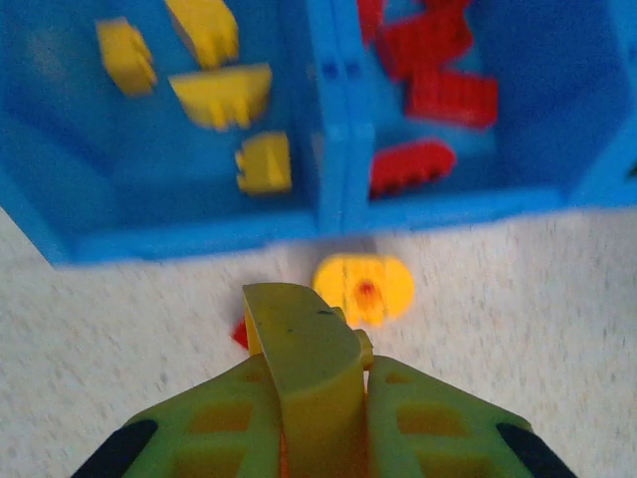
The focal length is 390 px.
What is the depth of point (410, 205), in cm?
22.3
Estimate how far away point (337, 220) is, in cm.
21.1
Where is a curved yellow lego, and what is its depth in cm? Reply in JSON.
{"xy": [222, 99], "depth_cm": 24.3}
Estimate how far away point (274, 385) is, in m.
0.076
